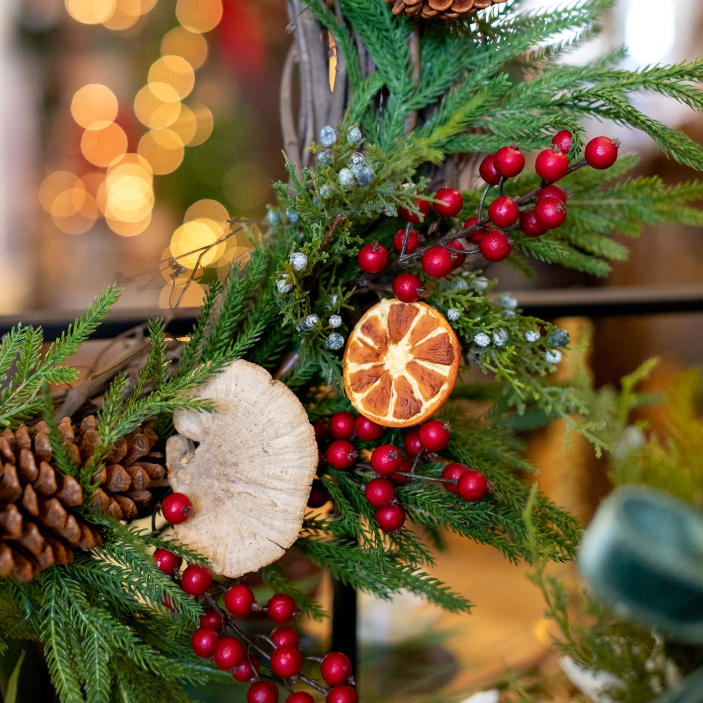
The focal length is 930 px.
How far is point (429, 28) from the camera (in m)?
0.458
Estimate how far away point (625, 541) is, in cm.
37.5
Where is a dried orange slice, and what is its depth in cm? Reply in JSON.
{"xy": [400, 362], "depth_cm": 43.5}
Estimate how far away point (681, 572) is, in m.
0.375
